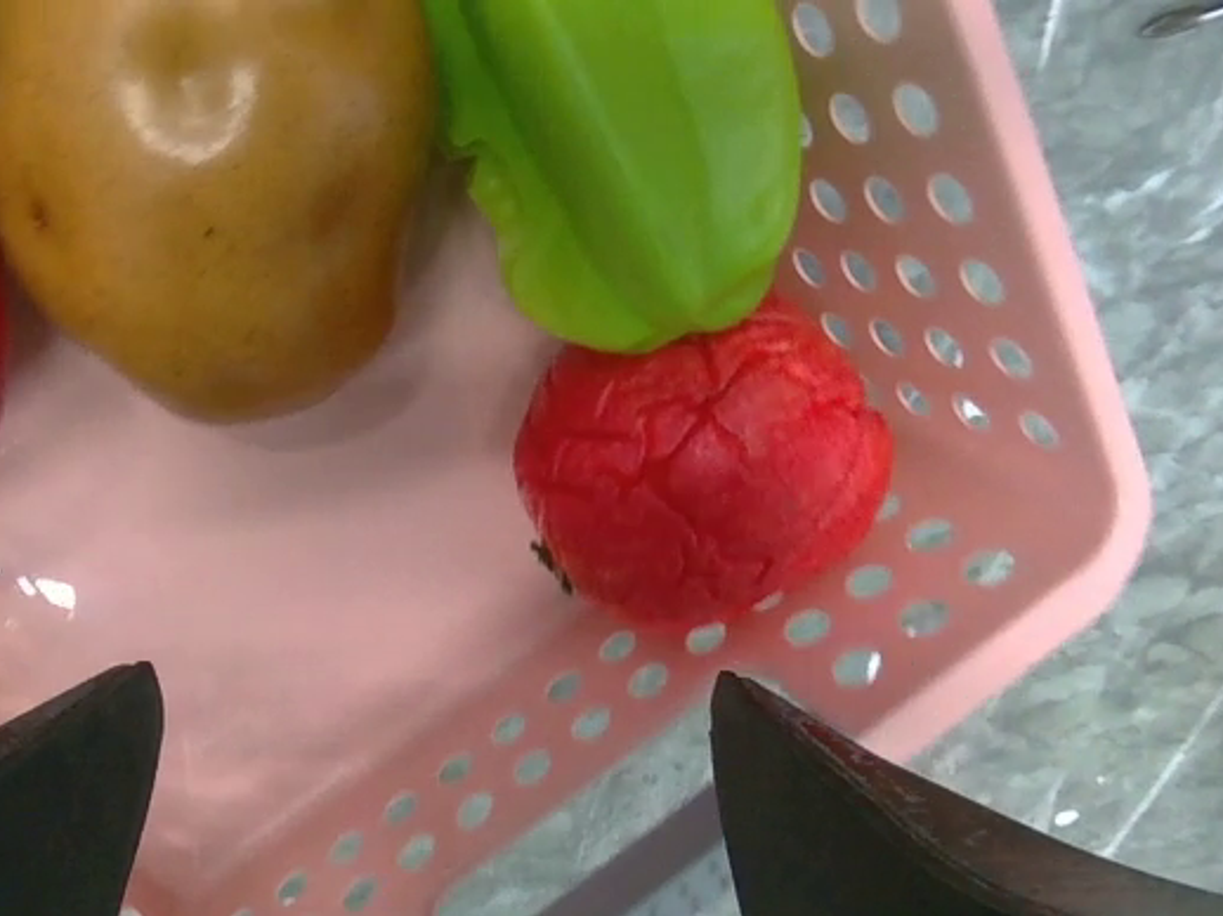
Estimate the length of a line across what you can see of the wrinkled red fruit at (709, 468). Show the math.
Physical size ≈ 6.3 cm
Edges: (529, 514), (887, 424)
Apparent size = √((887 - 529)² + (514 - 424)²) = 369 px
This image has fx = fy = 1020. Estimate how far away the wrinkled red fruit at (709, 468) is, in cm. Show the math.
Distance from the camera = focal length × physical size / apparent size = 1020 × 6.3 / 369 = 17.4 cm
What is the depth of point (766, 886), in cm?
12.0
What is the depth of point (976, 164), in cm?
14.5
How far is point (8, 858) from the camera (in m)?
0.101
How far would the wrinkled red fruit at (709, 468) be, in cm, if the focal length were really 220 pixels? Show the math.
Distance from the camera = focal length × physical size / apparent size = 220 × 6.3 / 369 = 3.8 cm
